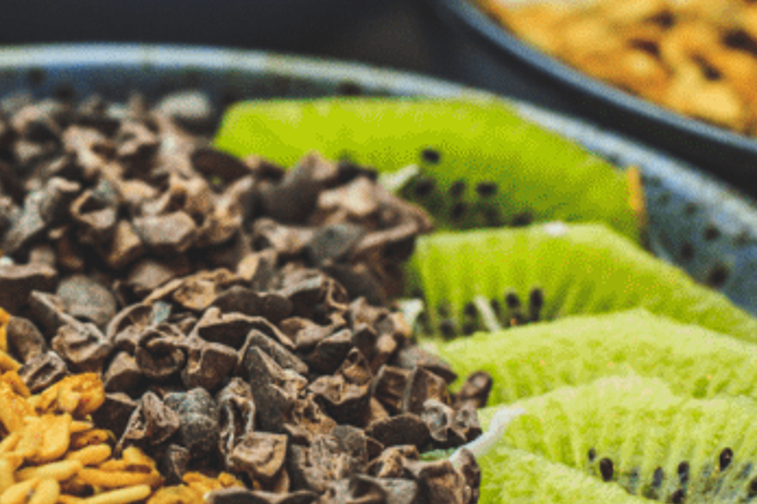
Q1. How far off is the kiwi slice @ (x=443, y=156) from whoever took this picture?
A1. Roughly 20.7 centimetres from the viewpoint.

